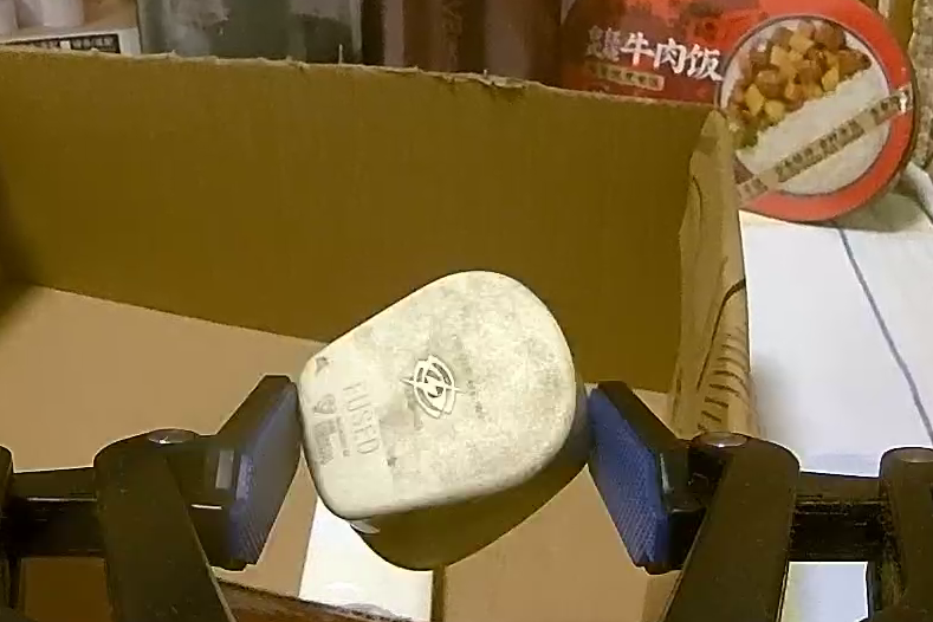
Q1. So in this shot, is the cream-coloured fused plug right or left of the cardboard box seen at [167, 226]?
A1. right

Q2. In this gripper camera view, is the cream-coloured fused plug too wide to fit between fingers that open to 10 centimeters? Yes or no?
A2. No.

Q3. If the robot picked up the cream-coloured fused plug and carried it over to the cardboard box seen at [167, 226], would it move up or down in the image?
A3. up

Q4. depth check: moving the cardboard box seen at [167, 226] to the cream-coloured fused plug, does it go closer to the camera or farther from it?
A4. closer

